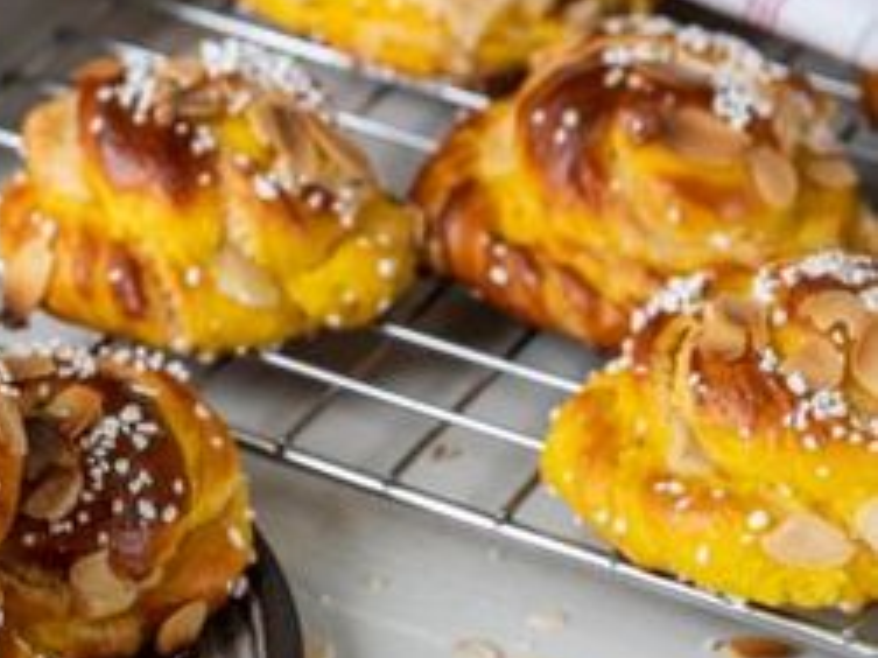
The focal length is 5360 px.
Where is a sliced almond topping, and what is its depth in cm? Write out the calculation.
Position in the image: (809, 544)
Endpoints: (764, 537), (851, 551)
Span in the image = sqrt((851 - 764)**2 + (551 - 537)**2) = 88 px
Real span ~ 1.7 cm
Depth = focal length * real span / span in the image = 5360 * 1.7 / 88 = 103.5 cm
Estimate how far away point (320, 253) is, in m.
1.138
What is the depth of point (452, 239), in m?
1.163
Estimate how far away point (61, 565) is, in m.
1.038
